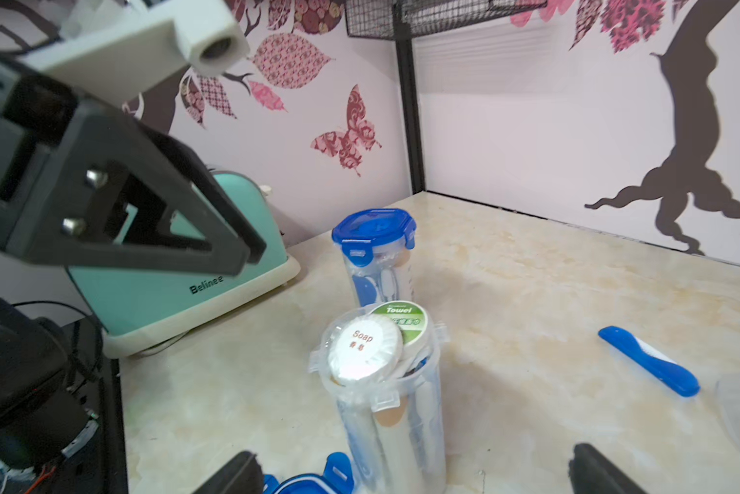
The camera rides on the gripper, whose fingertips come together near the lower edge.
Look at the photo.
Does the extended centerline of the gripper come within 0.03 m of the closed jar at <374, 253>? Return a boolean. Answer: False
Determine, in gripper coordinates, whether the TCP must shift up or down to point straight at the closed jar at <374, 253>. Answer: Down
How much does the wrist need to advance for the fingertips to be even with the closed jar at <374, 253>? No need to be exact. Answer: Approximately 24 cm
